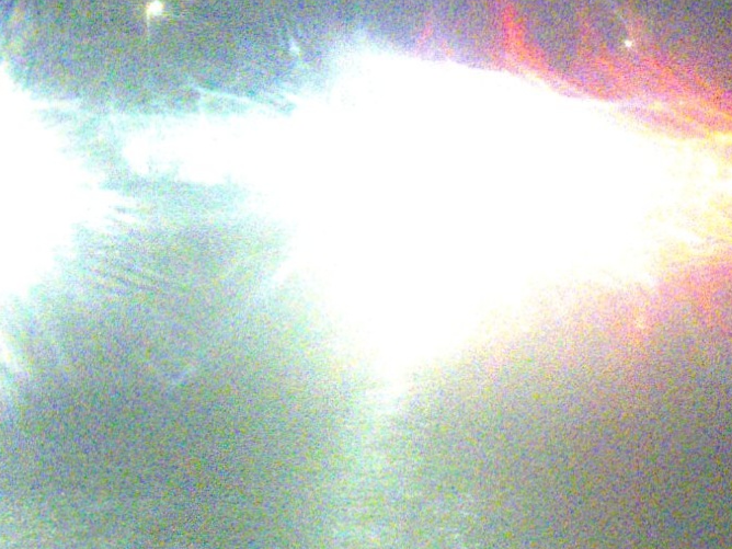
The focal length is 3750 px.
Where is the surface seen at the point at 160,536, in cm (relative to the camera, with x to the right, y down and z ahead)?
(-79, 100, 1452)

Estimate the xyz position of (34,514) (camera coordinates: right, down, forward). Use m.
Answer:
(-1.37, 0.99, 15.64)

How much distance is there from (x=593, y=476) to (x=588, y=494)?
0.42 meters

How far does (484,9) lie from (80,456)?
171 ft

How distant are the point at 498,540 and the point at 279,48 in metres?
55.9

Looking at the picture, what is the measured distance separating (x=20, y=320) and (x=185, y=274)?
9.74 metres

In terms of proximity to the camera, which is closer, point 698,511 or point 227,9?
point 698,511

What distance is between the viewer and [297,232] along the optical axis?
70747mm

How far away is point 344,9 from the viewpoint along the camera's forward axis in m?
70.7

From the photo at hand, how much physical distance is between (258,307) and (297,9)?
18.4ft

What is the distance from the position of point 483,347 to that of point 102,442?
51896 mm

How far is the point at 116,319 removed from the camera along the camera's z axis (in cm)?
3194

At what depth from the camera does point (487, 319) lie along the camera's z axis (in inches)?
2784

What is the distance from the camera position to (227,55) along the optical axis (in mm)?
70594

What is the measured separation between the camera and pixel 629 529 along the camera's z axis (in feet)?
49.3

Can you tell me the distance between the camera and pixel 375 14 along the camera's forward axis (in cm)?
7062

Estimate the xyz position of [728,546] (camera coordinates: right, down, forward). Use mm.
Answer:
(1421, 1061, 14703)

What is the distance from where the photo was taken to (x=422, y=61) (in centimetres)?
7070

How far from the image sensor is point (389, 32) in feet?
232
